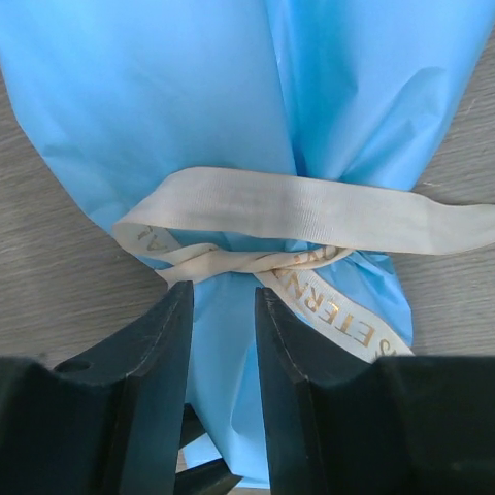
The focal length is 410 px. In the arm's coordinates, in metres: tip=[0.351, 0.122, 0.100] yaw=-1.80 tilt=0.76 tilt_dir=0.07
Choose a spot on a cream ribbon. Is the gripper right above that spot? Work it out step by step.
Cream ribbon: pixel (341, 217)
Where the gripper would land: (241, 278)
Gap right in the image ≈ 0.042 m
Gap up in the image ≈ 0.027 m
Image right, in the arm's axes = (cos(yaw), sin(yaw)) = (cos(-1.80), sin(-1.80)) = (-0.227, -0.974)
Image up, in the arm's axes = (-sin(yaw), cos(yaw)) = (0.974, -0.227)
Move = gap right * image right + gap up * image up = 0.042 * (-0.227, -0.974) + 0.027 * (0.974, -0.227) = (0.017, -0.047) m
Target = tip + move = (0.351, 0.122) + (0.017, -0.047) = (0.368, 0.075) m
Length of the move = sqrt(0.017^2 + (-0.047)^2) = 0.050 m
Lined up (within 0.02 m)? 0.050 >= 0.02, so no
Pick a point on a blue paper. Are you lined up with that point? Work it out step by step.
Blue paper: pixel (130, 93)
Where the gripper would land: (241, 278)
Gap right in the image ≈ -0.033 m
Gap up in the image ≈ 0.072 m
Image right, in the arm's axes = (cos(yaw), sin(yaw)) = (cos(-1.80), sin(-1.80)) = (-0.227, -0.974)
Image up, in the arm's axes = (-sin(yaw), cos(yaw)) = (0.974, -0.227)
Move = gap right * image right + gap up * image up = -0.033 * (-0.227, -0.974) + 0.072 * (0.974, -0.227) = (0.078, 0.016) m
Target = tip + move = (0.351, 0.122) + (0.078, 0.016) = (0.429, 0.138) m
Length of the move = sqrt(0.078^2 + 0.016^2) = 0.080 m
Lined up (within 0.02 m)? 0.080 >= 0.02, so no
